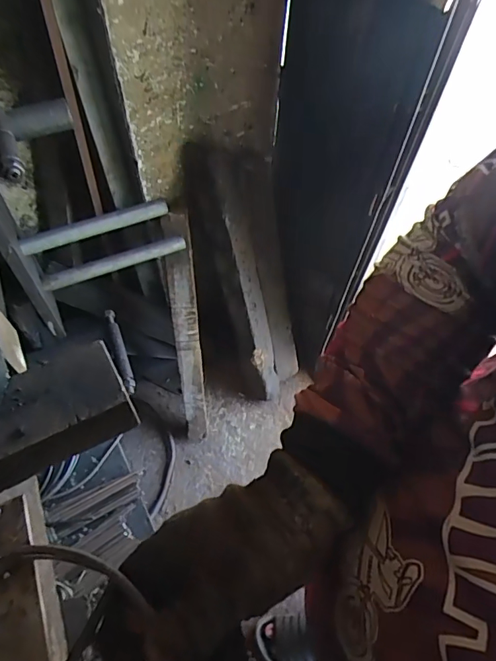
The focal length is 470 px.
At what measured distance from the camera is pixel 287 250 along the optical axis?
1112mm

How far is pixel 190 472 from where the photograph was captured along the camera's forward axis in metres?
1.236

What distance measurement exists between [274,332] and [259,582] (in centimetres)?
105.2

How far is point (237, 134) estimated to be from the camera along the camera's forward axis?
0.943 meters

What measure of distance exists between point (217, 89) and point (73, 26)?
25.1 cm

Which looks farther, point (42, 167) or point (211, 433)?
point (211, 433)

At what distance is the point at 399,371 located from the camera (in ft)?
0.957

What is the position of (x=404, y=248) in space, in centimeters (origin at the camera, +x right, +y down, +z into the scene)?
(10.6, -5.6, 31.7)

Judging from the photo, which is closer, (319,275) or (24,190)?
(24,190)

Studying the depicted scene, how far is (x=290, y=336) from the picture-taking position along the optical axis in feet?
4.256

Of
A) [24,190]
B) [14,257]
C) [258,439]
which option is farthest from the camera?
[258,439]

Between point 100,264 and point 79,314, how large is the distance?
0.382 meters

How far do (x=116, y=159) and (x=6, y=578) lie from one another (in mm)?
784

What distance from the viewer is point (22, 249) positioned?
26.87 inches

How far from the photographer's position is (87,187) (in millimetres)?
921

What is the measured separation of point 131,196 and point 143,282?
29.5cm

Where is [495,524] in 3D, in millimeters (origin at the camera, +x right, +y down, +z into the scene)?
(116, 91, 219)

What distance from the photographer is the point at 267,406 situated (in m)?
1.340

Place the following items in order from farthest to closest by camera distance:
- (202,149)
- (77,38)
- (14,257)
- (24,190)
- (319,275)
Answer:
(319,275) → (24,190) → (202,149) → (77,38) → (14,257)

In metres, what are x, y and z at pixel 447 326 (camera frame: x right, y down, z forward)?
(0.126, -0.002, 0.295)

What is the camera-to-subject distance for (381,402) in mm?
286

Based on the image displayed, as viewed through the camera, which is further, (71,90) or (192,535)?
(71,90)

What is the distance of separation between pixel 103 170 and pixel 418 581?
874mm
